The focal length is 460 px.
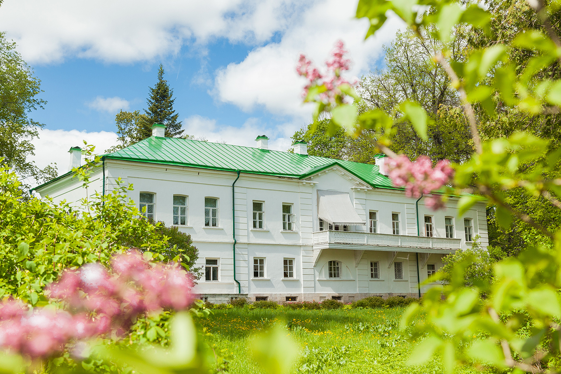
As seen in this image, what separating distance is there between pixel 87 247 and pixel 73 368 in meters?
3.61

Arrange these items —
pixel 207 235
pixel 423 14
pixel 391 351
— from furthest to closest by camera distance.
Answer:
pixel 207 235 > pixel 391 351 > pixel 423 14

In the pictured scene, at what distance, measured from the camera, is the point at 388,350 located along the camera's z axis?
33.8ft

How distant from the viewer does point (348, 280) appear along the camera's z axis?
27.9 m

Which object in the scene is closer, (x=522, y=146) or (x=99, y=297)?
(x=522, y=146)

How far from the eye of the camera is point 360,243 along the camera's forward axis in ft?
90.6

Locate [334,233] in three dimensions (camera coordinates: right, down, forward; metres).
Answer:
(3.15, 2.69, 26.84)

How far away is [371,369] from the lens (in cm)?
883

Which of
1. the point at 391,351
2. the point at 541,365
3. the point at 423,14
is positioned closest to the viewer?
the point at 423,14

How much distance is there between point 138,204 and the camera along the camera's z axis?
21.7m

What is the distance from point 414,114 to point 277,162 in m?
27.3

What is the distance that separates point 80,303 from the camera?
3.42 meters

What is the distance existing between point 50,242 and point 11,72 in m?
33.7

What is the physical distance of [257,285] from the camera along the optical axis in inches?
984

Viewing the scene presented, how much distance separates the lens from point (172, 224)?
76.5ft

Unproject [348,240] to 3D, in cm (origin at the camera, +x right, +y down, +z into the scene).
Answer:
(402, 311, 2711)

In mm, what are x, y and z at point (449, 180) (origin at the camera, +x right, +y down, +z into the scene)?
(682, -27, 1867)

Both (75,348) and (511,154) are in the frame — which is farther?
(75,348)

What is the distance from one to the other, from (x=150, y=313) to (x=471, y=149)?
3624 cm

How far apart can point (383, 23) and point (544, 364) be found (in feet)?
23.8

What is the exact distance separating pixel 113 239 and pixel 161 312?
192 cm

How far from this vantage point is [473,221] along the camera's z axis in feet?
114

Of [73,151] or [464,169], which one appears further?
[73,151]
